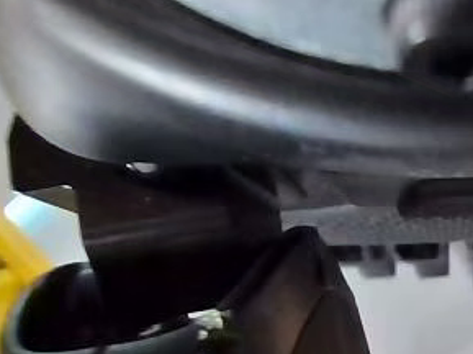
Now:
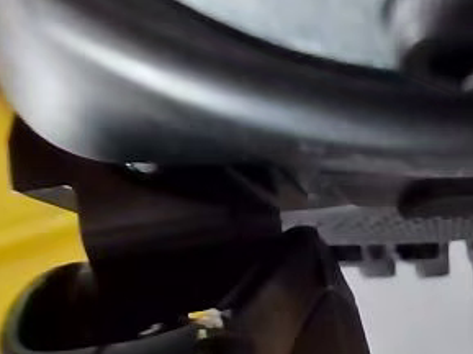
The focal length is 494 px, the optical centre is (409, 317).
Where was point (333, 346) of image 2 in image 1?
on the gripper
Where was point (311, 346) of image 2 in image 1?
on the gripper
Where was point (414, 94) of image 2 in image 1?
on the gripper
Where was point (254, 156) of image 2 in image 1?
on the gripper
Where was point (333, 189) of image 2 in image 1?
on the gripper
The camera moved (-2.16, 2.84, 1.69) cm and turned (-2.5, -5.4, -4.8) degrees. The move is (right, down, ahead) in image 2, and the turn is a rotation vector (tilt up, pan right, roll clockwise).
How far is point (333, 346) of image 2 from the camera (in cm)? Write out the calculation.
In image 1: it moves with the camera, so can't triangulate
Depth by eye ≈ 7.2 cm
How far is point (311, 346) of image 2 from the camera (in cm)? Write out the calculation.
In image 1: it moves with the camera, so can't triangulate
Depth by eye ≈ 7.0 cm
